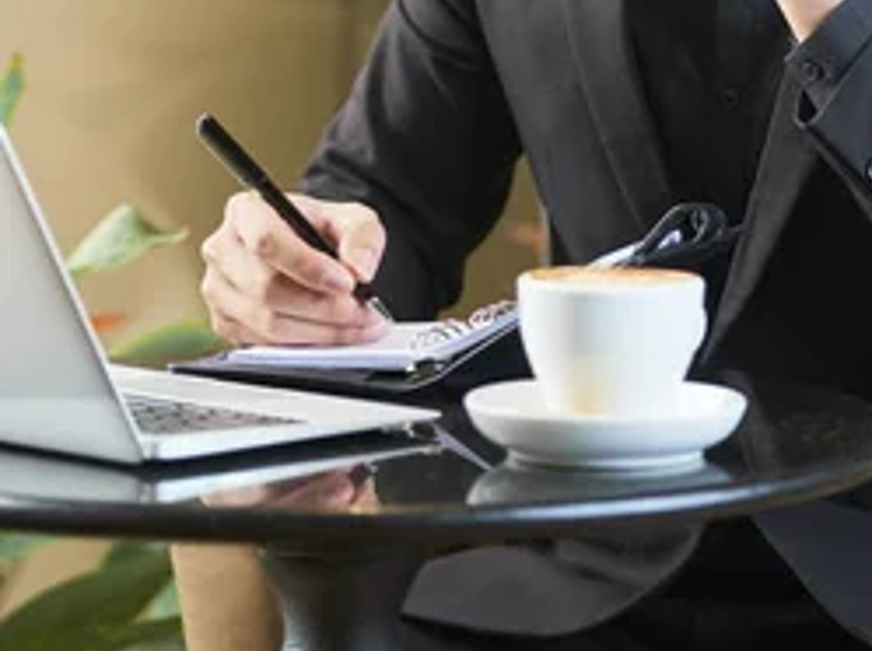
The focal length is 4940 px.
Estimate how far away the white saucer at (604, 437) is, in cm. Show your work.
Edge pixels: (467, 417), (745, 417)
Physical size ≈ 14.3 cm
Apparent size = 745 − 467 = 278 px
Depth = focal length × physical size ÷ apparent size = 4940 × 14.3 ÷ 278 = 254.1 cm
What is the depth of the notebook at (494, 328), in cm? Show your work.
Edge pixels: (202, 377), (720, 213)
Physical size ≈ 32.5 cm
Apparent size = √((720 − 202)² + (377 − 213)²) = 543 px
Depth = focal length × physical size ÷ apparent size = 4940 × 32.5 ÷ 543 = 295.7 cm
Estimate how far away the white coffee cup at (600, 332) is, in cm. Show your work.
Edge pixels: (520, 333), (704, 333)
Physical size ≈ 9.6 cm
Apparent size = 704 − 520 = 184 px
Depth = focal length × physical size ÷ apparent size = 4940 × 9.6 ÷ 184 = 257.7 cm
